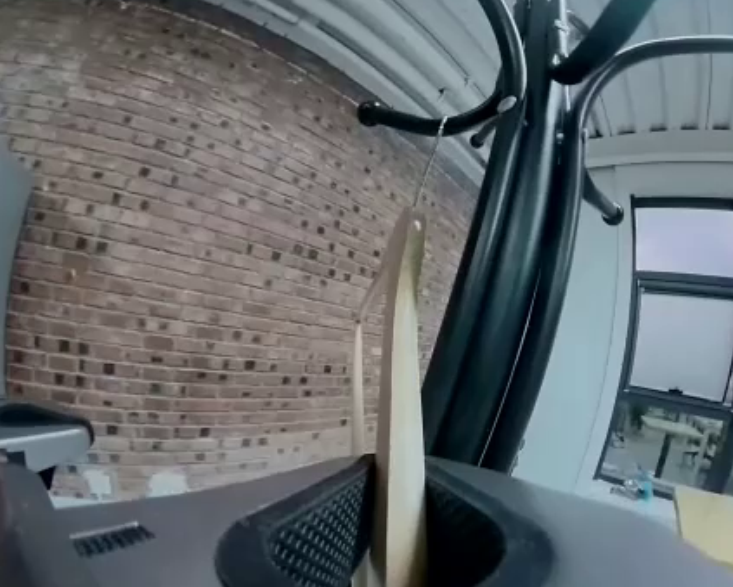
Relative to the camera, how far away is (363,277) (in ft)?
4.408

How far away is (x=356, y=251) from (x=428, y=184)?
753mm

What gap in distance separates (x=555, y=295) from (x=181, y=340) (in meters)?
1.115

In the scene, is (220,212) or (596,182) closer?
(220,212)

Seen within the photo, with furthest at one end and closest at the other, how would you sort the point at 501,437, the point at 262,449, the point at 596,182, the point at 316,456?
1. the point at 596,182
2. the point at 316,456
3. the point at 262,449
4. the point at 501,437

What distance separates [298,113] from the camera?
111.7 centimetres

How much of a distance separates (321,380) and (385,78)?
5.347ft

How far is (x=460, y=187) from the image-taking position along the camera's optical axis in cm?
182.6

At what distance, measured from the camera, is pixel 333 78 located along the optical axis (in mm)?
1213

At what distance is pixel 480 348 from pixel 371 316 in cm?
126.9

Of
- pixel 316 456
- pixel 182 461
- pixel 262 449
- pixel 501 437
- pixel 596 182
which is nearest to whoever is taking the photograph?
pixel 501 437

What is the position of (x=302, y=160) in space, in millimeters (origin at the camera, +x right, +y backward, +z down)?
(-300, -1139, -612)

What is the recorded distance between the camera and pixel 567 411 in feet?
4.174

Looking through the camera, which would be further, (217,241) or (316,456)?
(316,456)

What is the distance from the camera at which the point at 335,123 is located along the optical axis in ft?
4.038

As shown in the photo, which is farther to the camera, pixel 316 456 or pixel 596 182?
pixel 596 182

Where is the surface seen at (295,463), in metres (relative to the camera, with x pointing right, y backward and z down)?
(-0.369, -1.124, 0.827)

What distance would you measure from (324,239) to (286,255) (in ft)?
0.654

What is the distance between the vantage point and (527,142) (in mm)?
104

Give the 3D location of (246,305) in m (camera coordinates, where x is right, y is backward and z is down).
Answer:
(-0.484, -1.020, 0.044)

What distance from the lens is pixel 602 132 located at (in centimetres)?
134.5

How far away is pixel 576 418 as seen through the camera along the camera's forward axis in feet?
4.002

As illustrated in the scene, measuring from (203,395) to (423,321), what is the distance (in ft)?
4.086
